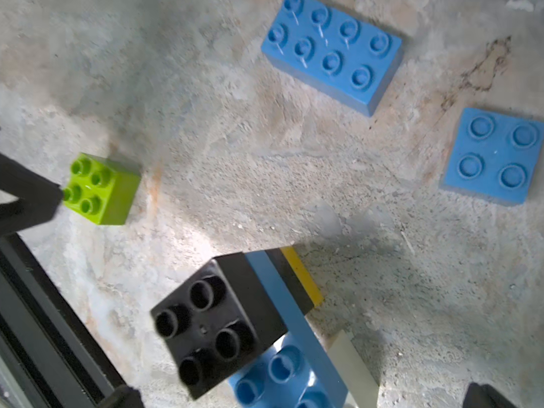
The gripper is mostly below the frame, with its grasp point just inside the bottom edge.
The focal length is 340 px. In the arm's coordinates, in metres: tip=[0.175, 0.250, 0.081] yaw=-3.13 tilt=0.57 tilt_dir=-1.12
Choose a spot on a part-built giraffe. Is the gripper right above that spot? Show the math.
Part-built giraffe: pixel (276, 361)
Going straight down, the gripper lands at: (314, 375)
Gap right in the picture ≈ -0.013 m
Gap up in the picture ≈ 0.004 m
Picture right, in the arm's axes = (cos(yaw), sin(yaw)) = (cos(-3.13), sin(-3.13)) = (-1.000, -0.012)
Picture up, in the arm's axes = (-sin(yaw), cos(yaw)) = (0.012, -1.000)
Move = gap right × picture right + gap up × picture up = -0.013 × (-1.000, -0.012) + 0.004 × (0.012, -1.000) = (0.013, -0.004) m
Goal = tip + move = (0.175, 0.250) + (0.013, -0.004) = (0.188, 0.246) m
Length of the move = √(0.013² + (-0.004)²) = 0.014 m
Lined up (within 0.02 m)? 0.014 < 0.02, so yes
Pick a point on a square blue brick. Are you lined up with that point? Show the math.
Square blue brick: pixel (494, 154)
Going straight down, the gripper lands at: (314, 375)
Gap right in the picture ≈ 0.066 m
Gap up in the picture ≈ 0.075 m
Picture right, in the arm's axes = (cos(yaw), sin(yaw)) = (cos(-3.13), sin(-3.13)) = (-1.000, -0.012)
Picture up, in the arm's axes = (-sin(yaw), cos(yaw)) = (0.012, -1.000)
Move = gap right × picture right + gap up × picture up = 0.066 × (-1.000, -0.012) + 0.075 × (0.012, -1.000) = (-0.065, -0.076) m
Goal = tip + move = (0.175, 0.250) + (-0.065, -0.076) = (0.110, 0.174) m
Length of the move = √((-0.065)² + (-0.076)²) = 0.100 m
Lined up (within 0.02 m)? 0.100 ≥ 0.02, so no
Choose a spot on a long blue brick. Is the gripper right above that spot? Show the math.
Long blue brick: pixel (333, 50)
Going straight down, the gripper lands at: (314, 375)
Gap right in the picture ≈ 0.000 m
Gap up in the picture ≈ 0.123 m
Picture right, in the arm's axes = (cos(yaw), sin(yaw)) = (cos(-3.13), sin(-3.13)) = (-1.000, -0.012)
Picture up, in the arm's axes = (-sin(yaw), cos(yaw)) = (0.012, -1.000)
Move = gap right × picture right + gap up × picture up = 0.000 × (-1.000, -0.012) + 0.123 × (0.012, -1.000) = (0.001, -0.123) m
Goal = tip + move = (0.175, 0.250) + (0.001, -0.123) = (0.176, 0.127) m
Length of the move = √(0.001² + (-0.123)²) = 0.123 m
Lined up (within 0.02 m)? 0.123 ≥ 0.02, so no
